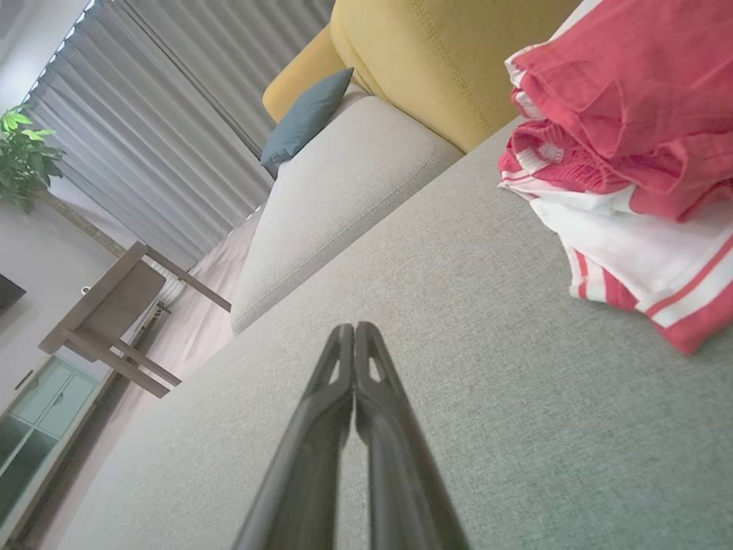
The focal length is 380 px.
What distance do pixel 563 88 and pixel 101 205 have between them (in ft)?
15.15

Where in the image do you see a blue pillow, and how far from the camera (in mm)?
(305,114), 1698 mm

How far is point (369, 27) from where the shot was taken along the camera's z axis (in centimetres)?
78.8

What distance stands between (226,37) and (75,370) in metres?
2.87

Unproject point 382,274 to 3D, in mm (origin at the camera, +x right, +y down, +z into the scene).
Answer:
(14, 0, 347)

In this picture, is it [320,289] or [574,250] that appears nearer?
[574,250]

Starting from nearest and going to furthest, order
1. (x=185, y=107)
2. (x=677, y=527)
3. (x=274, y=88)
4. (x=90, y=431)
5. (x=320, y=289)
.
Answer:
(x=677, y=527), (x=320, y=289), (x=90, y=431), (x=274, y=88), (x=185, y=107)

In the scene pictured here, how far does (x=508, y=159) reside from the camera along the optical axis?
308 millimetres

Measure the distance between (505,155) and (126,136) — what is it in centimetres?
416.4

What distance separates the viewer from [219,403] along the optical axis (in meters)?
0.39

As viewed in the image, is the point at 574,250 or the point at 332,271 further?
the point at 332,271

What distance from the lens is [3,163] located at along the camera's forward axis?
2687 mm

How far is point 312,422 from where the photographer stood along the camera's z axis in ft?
0.23

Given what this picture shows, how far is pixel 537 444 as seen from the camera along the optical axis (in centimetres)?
16.7

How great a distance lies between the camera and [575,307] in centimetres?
20.0

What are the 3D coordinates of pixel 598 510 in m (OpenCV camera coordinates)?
(0.090, 0.091, 0.139)

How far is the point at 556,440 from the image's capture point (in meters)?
0.16

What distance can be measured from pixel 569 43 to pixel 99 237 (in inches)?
153.58
